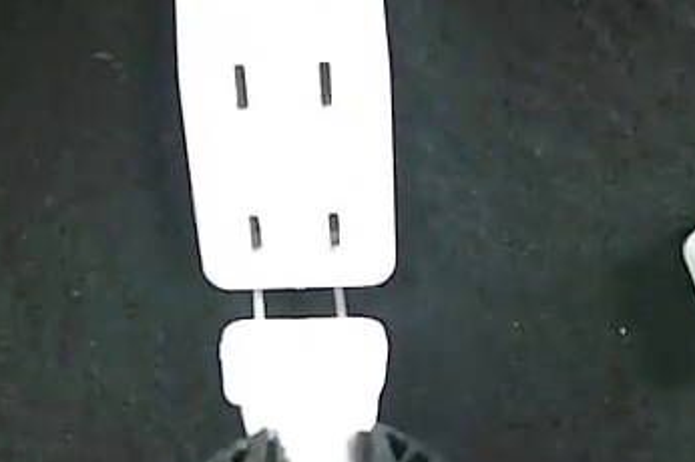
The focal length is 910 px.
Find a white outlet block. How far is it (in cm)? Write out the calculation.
Location: (282, 15)
Edges: (180, 89), (389, 81)
Apparent size = sqrt((389 - 180)^2 + (89 - 81)^2) = 209 px
Physical size ≈ 2.9 cm
Depth = focal length * physical size / apparent size = 910 * 2.9 / 209 = 12.6 cm
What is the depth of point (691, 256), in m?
0.152
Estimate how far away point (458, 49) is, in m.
0.142
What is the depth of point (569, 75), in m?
0.144
